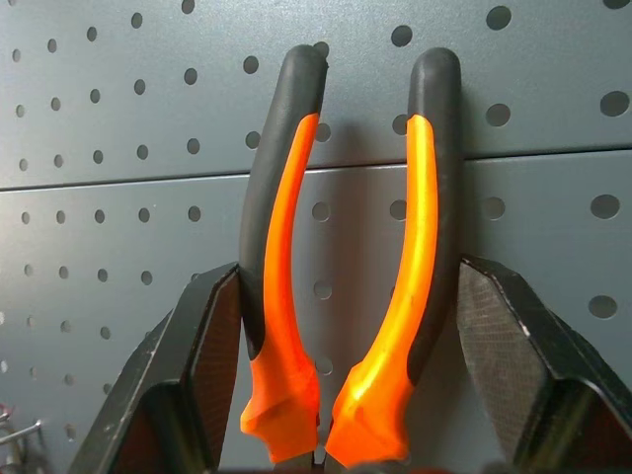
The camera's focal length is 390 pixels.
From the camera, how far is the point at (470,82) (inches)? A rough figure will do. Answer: 4
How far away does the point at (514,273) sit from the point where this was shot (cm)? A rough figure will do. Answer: 8
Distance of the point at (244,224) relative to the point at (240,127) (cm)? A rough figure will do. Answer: 5
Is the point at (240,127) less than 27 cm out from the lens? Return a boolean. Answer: true
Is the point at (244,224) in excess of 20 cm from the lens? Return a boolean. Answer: false
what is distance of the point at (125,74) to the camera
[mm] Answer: 148
